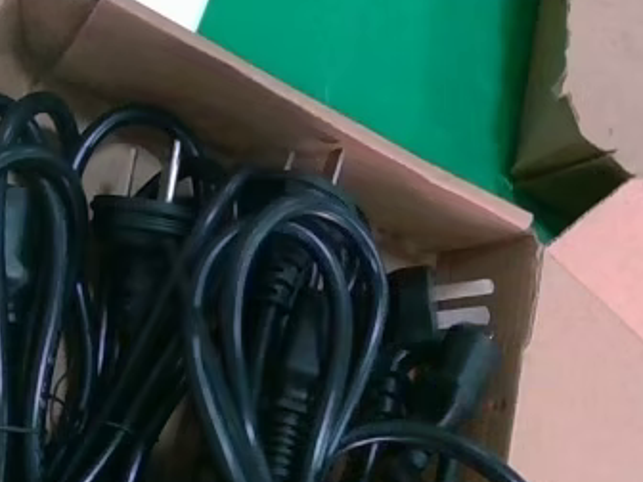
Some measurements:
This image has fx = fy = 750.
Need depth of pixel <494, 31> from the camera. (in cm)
37.7 cm from the camera.
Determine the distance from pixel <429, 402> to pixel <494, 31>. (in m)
It's about 0.209 m.
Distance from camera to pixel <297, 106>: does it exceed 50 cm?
Nope
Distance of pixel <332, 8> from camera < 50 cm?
Yep
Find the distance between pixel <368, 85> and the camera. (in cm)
32.5 cm or so.
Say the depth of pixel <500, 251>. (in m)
It's 0.294 m away.
